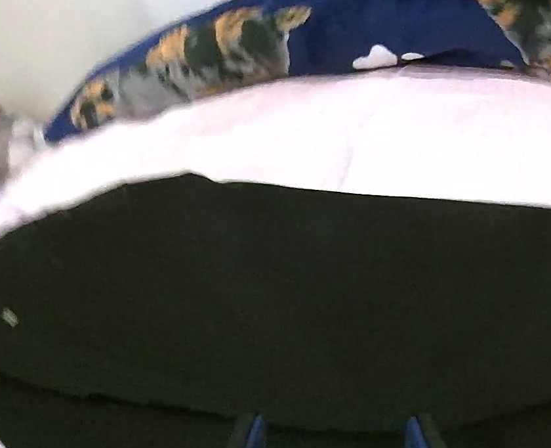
<question>Depth-wise, how much farther is the spot at [239, 83] than the black pants located at [338, 281]?</question>
<answer>Approximately 27.2 centimeters.</answer>
<question>Straight-line distance, the black pants located at [338, 281] to the spot at [403, 164]?</question>
<answer>Approximately 11.9 centimeters.</answer>
<question>How far does the camera sit from the spot at [147, 433]?</question>
<answer>Approximately 18.7 centimeters.</answer>
<question>Estimate the distance from the camera to the spot at [111, 162].</question>
<answer>Approximately 48.5 centimeters.</answer>
<question>the depth at the spot at [346, 385]?</question>
<answer>Approximately 17.0 centimeters.</answer>
<question>What depth does the camera see the spot at [178, 411] at?</question>
<answer>Approximately 19.0 centimeters.</answer>
<question>What is the distance between the camera and the spot at [203, 442]?</question>
<answer>Approximately 17.3 centimeters.</answer>
